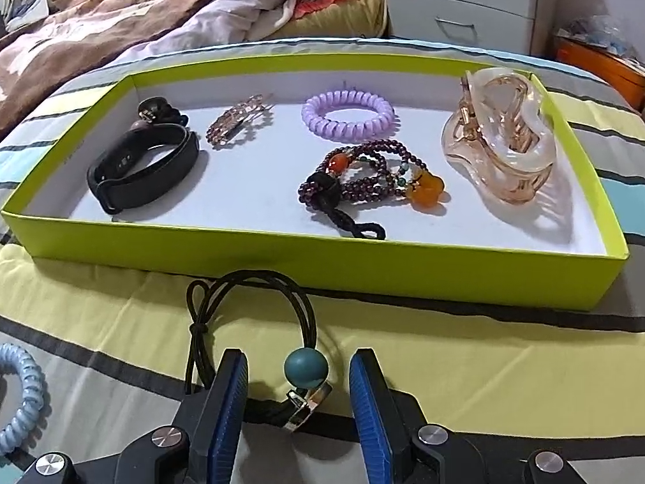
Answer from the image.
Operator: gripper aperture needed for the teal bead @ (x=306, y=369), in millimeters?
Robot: ~13 millimeters
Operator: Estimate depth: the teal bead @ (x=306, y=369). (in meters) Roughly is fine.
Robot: ~0.12 meters
